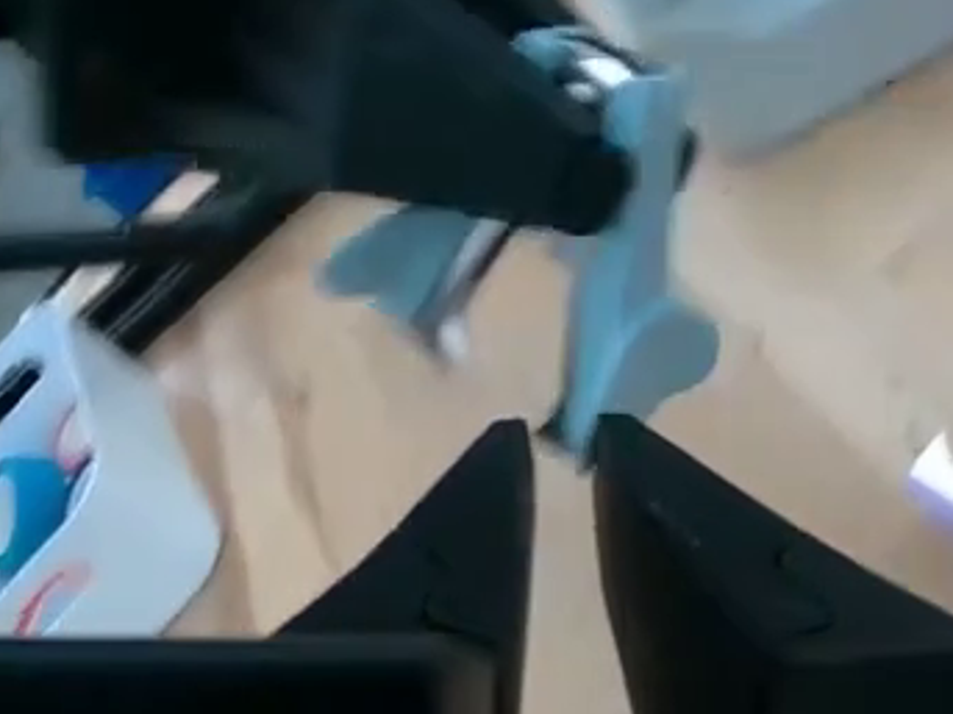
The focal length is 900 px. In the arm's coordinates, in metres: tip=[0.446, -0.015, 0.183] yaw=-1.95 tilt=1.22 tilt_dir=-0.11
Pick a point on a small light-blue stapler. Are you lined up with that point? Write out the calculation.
Small light-blue stapler: pixel (618, 234)
Going straight down, the gripper lands: below the picture
Offset right in the picture ≈ 0.016 m
Offset up in the picture ≈ 0.019 m
Picture right, in the arm's axes = (cos(yaw), sin(yaw)) = (cos(-1.95), sin(-1.95)) = (-0.370, -0.929)
Picture up, in the arm's axes = (-sin(yaw), cos(yaw)) = (0.929, -0.370)
Move = offset right × picture right + offset up × picture up = 0.016 × (-0.370, -0.929) + 0.019 × (0.929, -0.370) = (0.012, -0.022) m
Goal = tip + move = (0.446, -0.015) + (0.012, -0.022) = (0.458, -0.037) m
Length of the move = √(0.012² + (-0.022)²) = 0.025 m
Lined up (within 0.02 m)? 0.025 ≥ 0.02, so no
